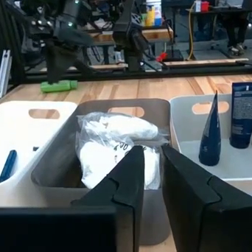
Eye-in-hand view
claw tip to the blue tube @ (x=242, y=114) distance (cm) = 28.3
